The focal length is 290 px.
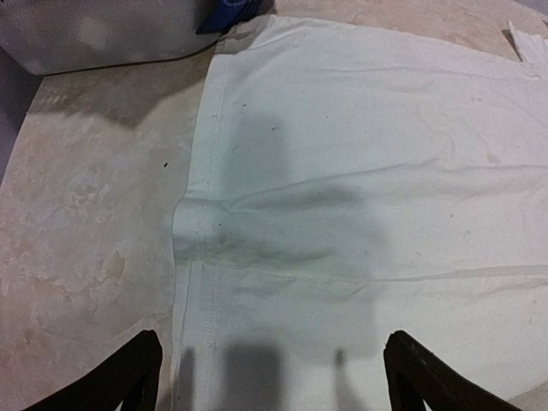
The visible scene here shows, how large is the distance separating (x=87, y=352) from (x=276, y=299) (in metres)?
0.149

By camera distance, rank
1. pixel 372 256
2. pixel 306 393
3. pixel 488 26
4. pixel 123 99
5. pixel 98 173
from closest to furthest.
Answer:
pixel 306 393
pixel 372 256
pixel 98 173
pixel 123 99
pixel 488 26

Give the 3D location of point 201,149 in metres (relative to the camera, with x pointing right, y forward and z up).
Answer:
(-0.055, 0.220, 0.040)

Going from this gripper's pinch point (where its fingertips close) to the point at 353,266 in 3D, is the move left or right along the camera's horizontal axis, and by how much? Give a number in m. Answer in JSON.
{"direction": "right", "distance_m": 0.053}

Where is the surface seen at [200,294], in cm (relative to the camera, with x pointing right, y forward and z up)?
(-4.7, 18.2, -6.2)

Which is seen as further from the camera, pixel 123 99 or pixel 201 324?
pixel 123 99

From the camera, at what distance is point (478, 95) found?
23.7 cm

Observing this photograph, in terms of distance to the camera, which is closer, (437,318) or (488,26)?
(437,318)

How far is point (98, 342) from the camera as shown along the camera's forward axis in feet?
0.555

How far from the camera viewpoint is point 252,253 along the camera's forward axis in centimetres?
19.0

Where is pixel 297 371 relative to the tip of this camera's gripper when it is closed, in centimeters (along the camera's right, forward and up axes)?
(1.6, 6.9, -5.4)

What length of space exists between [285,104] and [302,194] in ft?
0.267

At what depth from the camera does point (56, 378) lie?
0.156 meters

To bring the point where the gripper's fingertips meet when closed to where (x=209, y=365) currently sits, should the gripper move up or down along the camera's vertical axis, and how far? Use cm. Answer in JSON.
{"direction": "down", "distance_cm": 5.3}

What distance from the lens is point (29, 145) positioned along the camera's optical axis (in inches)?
9.27

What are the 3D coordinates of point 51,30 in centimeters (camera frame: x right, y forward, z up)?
(-21.0, 18.9, 16.3)

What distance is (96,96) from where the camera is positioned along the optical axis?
251 millimetres

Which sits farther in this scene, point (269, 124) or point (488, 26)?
point (488, 26)

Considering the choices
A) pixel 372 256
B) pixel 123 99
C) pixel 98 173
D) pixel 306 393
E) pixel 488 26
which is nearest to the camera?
pixel 306 393

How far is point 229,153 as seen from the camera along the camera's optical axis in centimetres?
21.7

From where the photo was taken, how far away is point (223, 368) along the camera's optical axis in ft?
0.537

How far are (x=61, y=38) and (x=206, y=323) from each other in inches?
11.43

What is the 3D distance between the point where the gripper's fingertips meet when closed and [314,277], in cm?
9.4

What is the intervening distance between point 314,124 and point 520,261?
0.686 feet

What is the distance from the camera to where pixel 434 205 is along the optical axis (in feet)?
0.646

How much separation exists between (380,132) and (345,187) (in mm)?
60

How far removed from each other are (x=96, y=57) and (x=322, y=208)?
26.9cm
